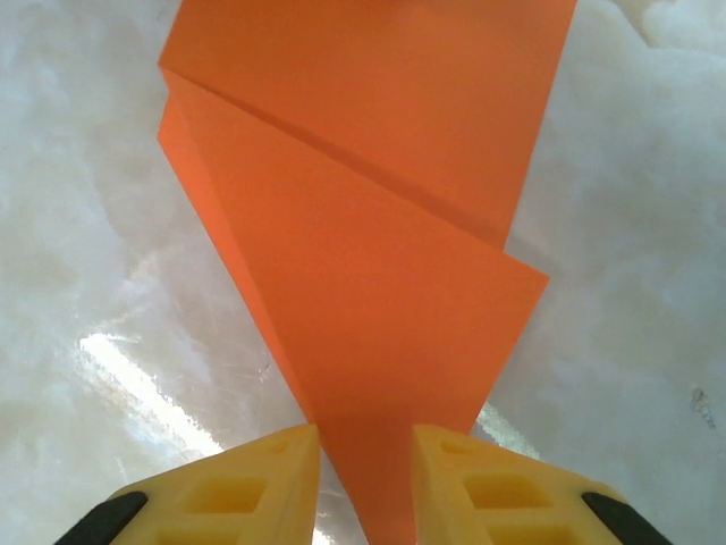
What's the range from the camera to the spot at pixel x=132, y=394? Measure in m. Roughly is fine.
about 0.12 m
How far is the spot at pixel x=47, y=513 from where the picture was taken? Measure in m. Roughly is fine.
about 0.12 m
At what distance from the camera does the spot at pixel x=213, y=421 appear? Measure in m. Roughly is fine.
about 0.12 m
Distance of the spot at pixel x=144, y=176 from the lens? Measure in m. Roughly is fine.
about 0.12 m
